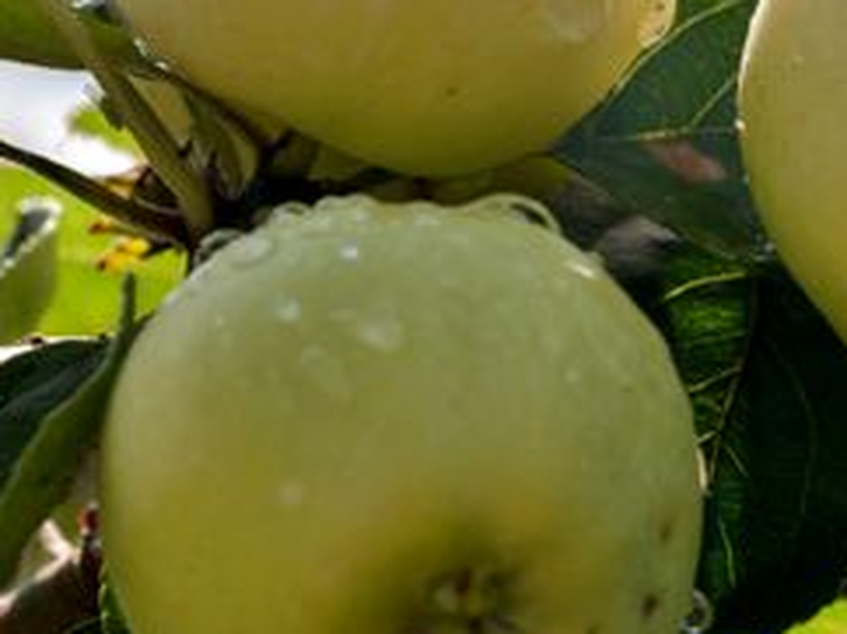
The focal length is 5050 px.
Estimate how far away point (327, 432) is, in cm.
48.9
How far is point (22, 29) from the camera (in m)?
0.58
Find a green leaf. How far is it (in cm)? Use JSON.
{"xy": [782, 450], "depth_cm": 59.8}
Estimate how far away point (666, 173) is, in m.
0.59
